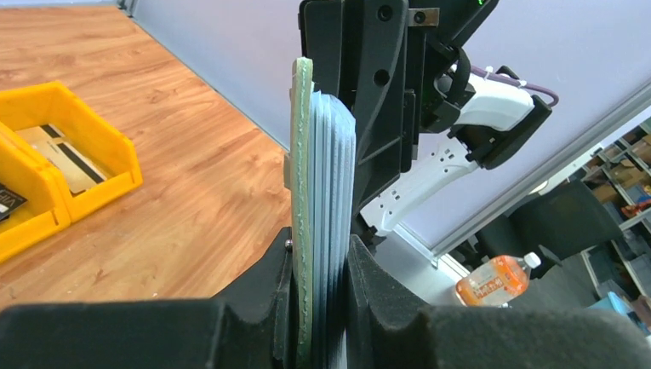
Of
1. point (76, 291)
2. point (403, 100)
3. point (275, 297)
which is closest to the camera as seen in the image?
point (275, 297)

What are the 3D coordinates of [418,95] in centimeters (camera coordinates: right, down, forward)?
(5.7, -5.5, 22.6)

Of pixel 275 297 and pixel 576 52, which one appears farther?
pixel 576 52

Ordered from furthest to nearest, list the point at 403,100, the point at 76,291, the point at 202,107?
the point at 202,107, the point at 76,291, the point at 403,100

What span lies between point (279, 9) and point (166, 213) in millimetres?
532

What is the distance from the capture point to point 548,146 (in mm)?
773

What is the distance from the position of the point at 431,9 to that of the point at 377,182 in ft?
0.329

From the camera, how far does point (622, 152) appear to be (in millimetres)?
5293

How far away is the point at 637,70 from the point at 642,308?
407.8 centimetres

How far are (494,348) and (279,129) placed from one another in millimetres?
966

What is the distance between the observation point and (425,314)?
0.034m

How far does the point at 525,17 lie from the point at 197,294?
0.748m

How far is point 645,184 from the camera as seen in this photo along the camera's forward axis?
4643 millimetres

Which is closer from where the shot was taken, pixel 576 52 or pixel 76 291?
pixel 76 291

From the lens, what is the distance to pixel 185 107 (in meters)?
0.779

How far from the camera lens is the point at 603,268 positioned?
4357 mm

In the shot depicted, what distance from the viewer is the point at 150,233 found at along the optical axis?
1.779 feet

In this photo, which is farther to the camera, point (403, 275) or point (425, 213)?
point (425, 213)

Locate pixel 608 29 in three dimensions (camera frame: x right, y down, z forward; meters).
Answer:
(0.509, -0.279, 0.656)

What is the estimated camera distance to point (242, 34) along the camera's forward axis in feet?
2.919

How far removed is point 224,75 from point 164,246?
21.95 inches

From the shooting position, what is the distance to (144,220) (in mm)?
551

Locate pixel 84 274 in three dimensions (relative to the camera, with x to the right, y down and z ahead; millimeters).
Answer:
(-300, 112, 453)
